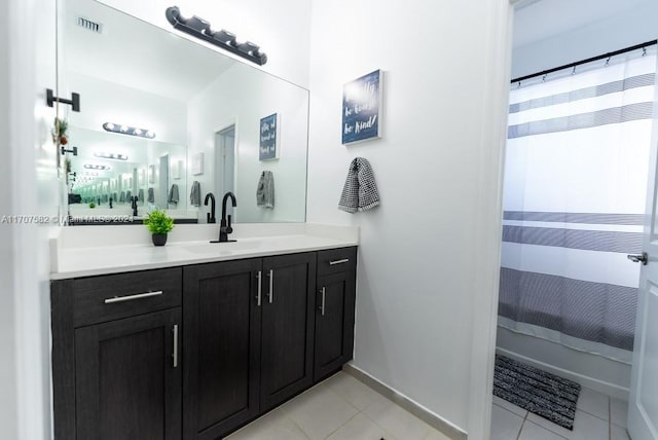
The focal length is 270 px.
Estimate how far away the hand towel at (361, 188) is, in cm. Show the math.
Opposite edges: (358, 157), (358, 212)
Actual size ≈ 36.1 cm
Size in pixels = 212 - 157 = 55 px
Depth = focal length × actual size / size in pixels = 270 × 36.1 / 55 = 177.2 cm
